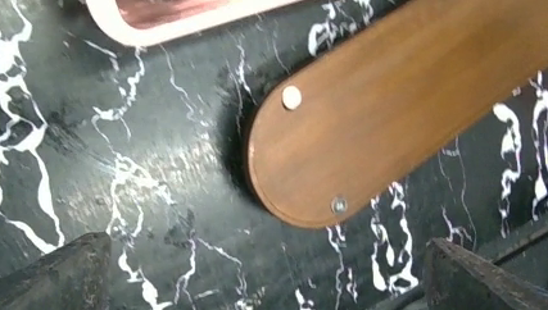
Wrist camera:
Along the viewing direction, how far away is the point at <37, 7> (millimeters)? 292
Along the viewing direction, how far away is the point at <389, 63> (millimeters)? 360
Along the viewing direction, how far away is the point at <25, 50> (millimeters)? 293
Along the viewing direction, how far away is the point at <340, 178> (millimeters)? 358
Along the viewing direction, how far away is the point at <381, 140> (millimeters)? 367
